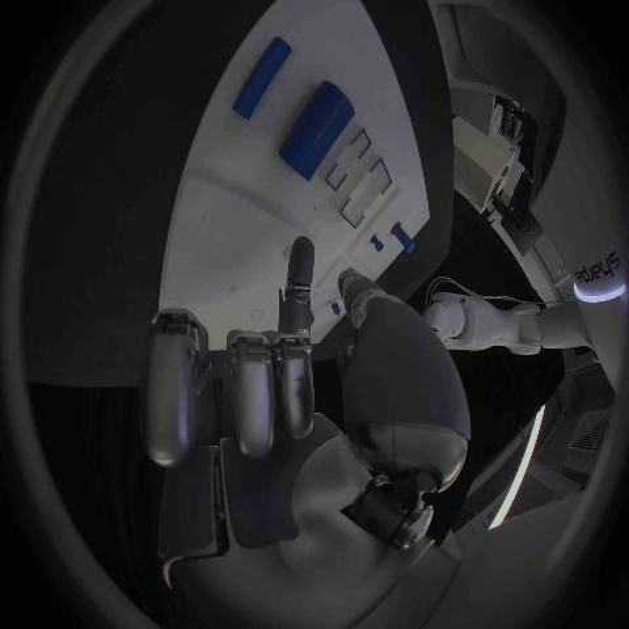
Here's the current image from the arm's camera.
Query: How far does the blue cylinder at 315,129 sit from the board at 250,223?
Result: 84 mm.
Query: How far from the camera would you say pixel 446,167 is?
Result: 221 mm.
Query: What's the range from the camera to the board at 250,223?
Result: 146 mm.
Query: For the blue cylinder at 315,129 and pixel 353,244, which is farther from the camera?
Result: Pixel 353,244.
Query: What is the depth value of pixel 296,115?
Result: 107 mm.
Query: How far into the scene is pixel 392,286, counting from the camera?
Result: 463 mm.
